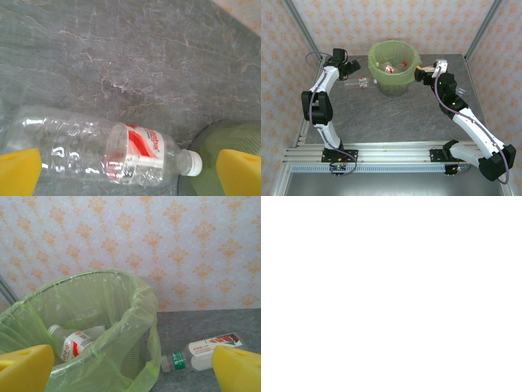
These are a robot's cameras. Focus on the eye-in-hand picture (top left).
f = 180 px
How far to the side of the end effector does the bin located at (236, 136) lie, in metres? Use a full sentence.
The side offset from the fingertips to the bin located at (236, 136) works out to 0.140 metres to the right.
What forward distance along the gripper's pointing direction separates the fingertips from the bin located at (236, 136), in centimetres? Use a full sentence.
For the fingertips to be even with the bin located at (236, 136), the arm must advance 11.2 centimetres.
